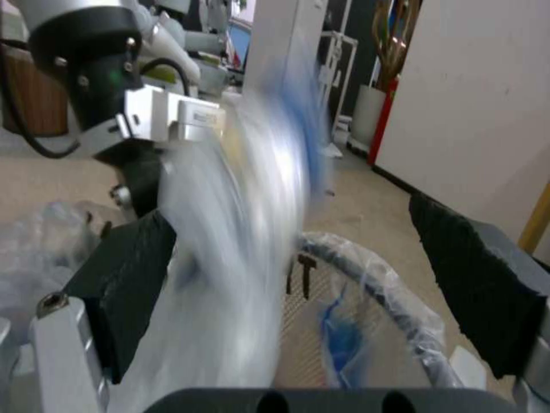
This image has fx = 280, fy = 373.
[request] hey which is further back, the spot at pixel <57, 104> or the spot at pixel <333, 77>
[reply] the spot at pixel <333, 77>
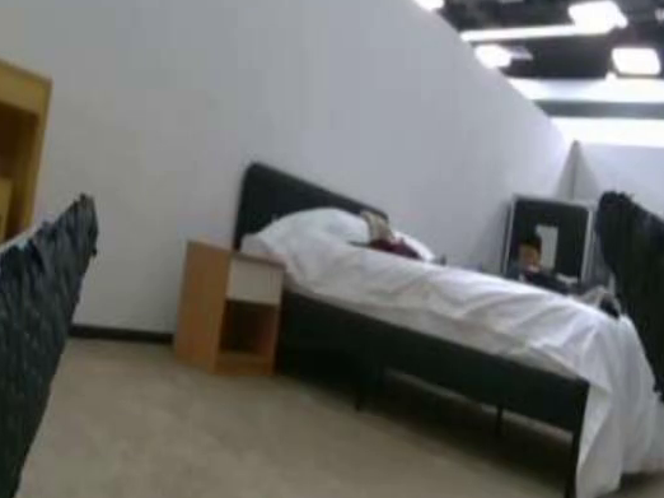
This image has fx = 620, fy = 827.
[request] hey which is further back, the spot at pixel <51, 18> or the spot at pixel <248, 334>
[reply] the spot at pixel <248, 334>
